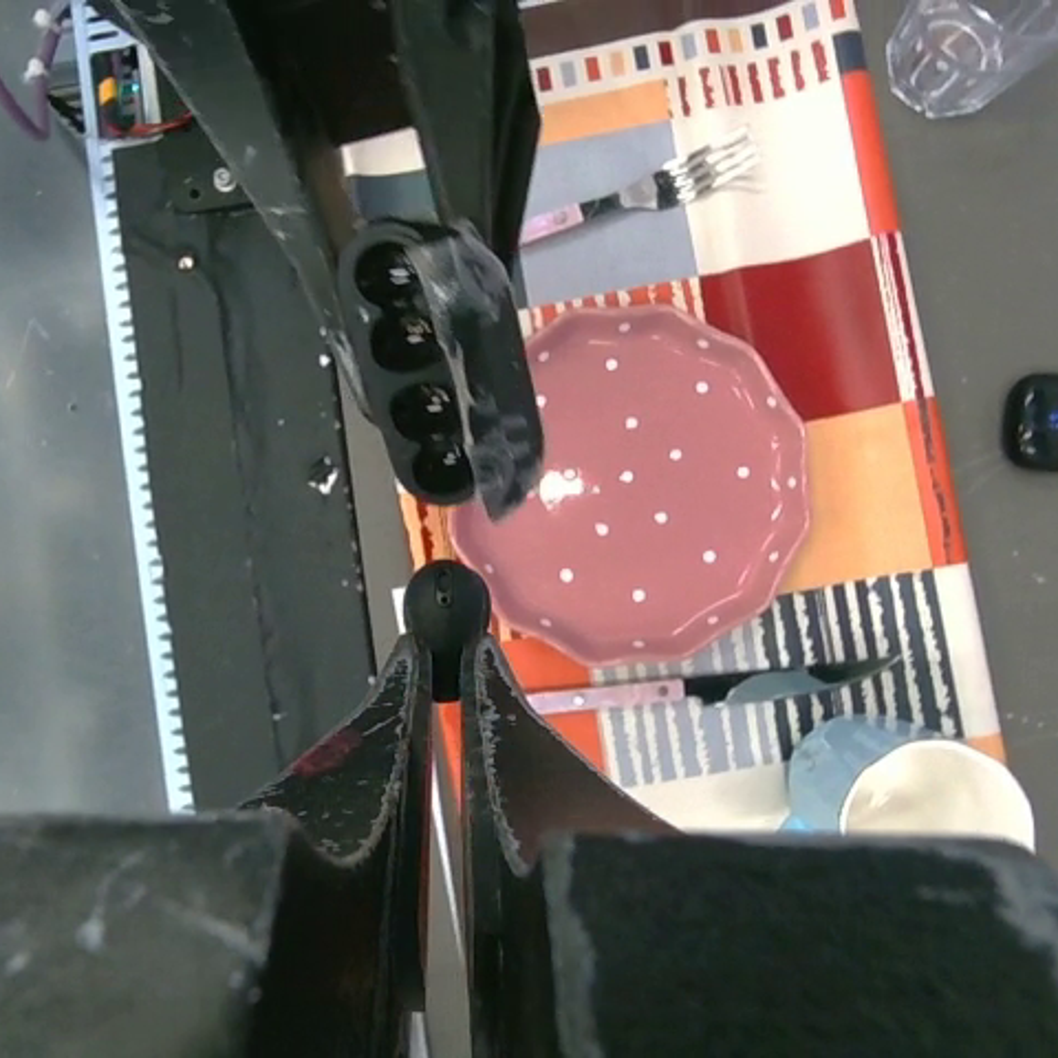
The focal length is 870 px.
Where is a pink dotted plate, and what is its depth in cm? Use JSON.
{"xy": [657, 534], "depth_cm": 47.7}
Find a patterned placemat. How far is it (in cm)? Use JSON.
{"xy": [790, 258], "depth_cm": 48.3}
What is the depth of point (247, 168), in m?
0.176
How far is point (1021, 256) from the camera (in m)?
0.480
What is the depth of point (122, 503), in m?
0.501
